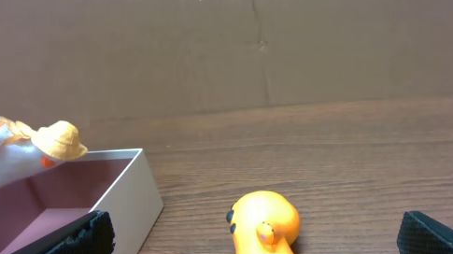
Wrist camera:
* **the orange toy left-right relation to gripper:** right
* **forward distance from the jaw tips along the approach axis to the plush duck seen at (6, 151):** 16.4 cm
* **the plush duck seen at (6, 151) lateral offset from jaws:** 22.6 cm left
* **depth to the orange toy:** 27.7 cm
